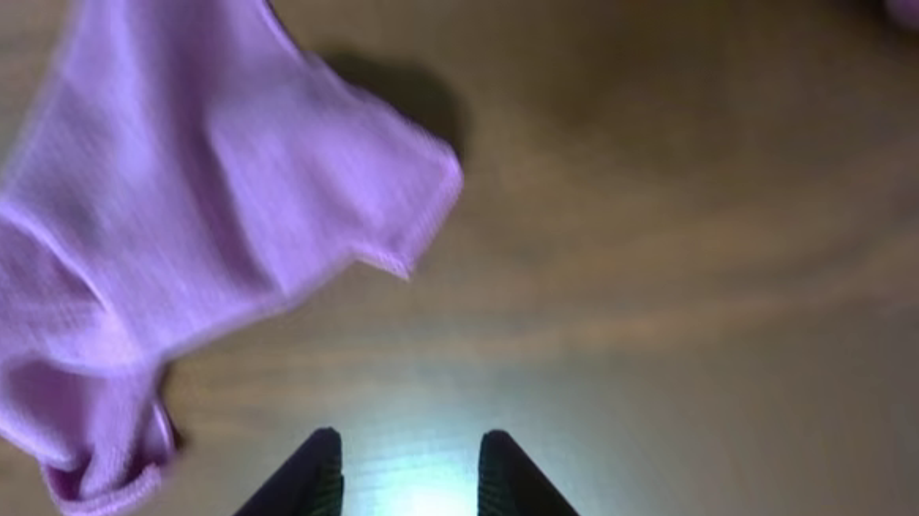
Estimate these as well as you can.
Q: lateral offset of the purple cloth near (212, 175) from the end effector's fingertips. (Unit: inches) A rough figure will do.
3 in to the left
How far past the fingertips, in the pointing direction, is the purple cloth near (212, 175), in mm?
Roughly 143 mm
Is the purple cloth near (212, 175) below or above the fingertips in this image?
Above
